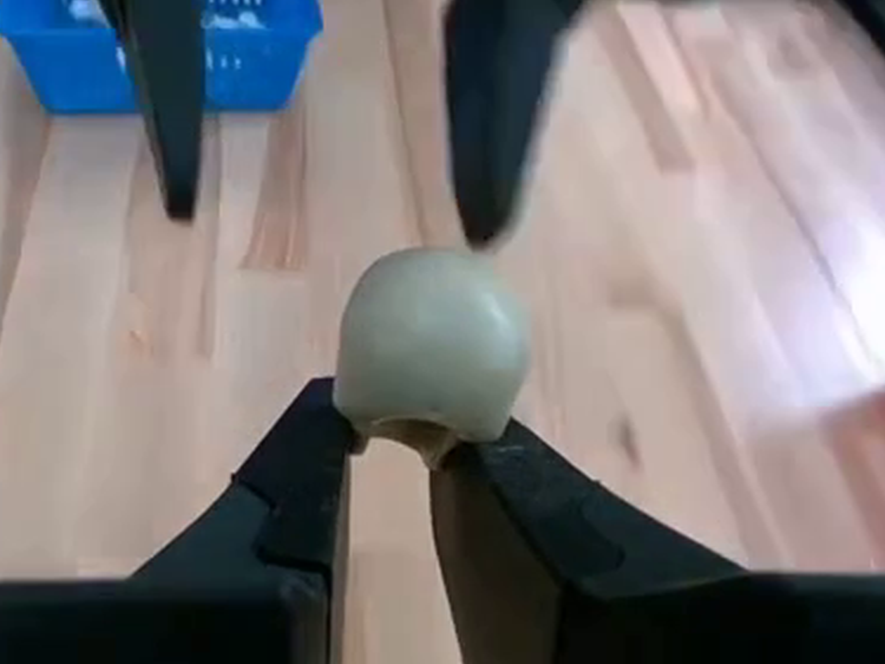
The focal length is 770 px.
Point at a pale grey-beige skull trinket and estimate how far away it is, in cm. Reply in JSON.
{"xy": [430, 339], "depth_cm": 7.8}
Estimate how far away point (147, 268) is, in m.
0.344
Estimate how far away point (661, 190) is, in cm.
41.6
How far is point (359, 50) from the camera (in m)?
0.459
